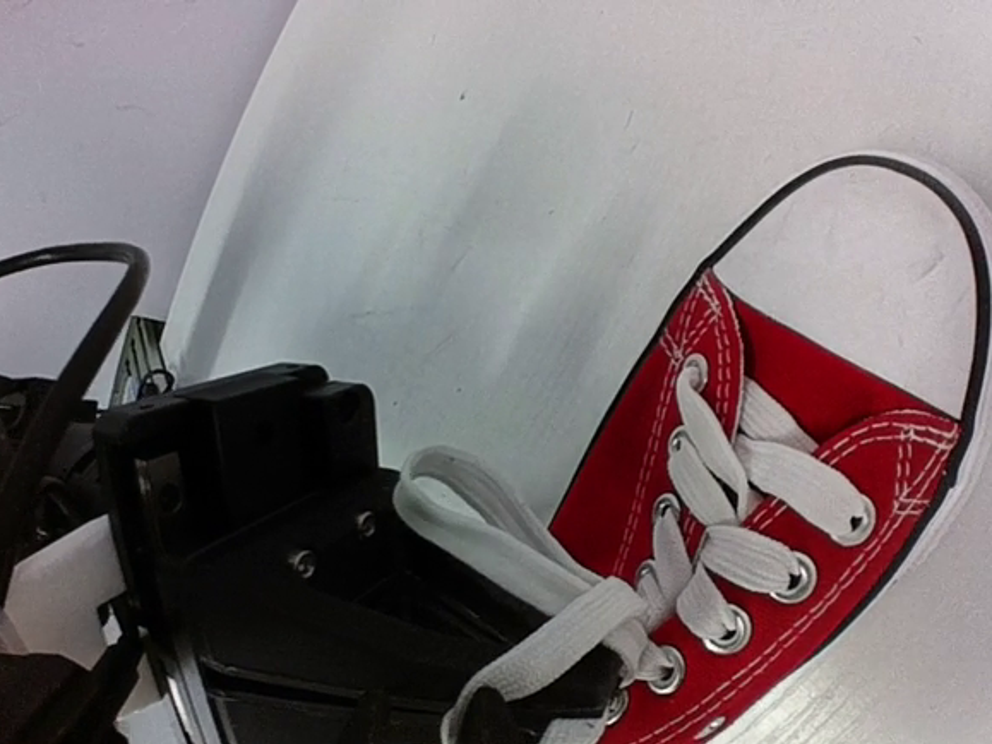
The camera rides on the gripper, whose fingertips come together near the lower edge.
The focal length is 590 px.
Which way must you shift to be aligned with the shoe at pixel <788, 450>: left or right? Right, as far as I can tell.
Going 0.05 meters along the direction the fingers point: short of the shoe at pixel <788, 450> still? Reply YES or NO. NO
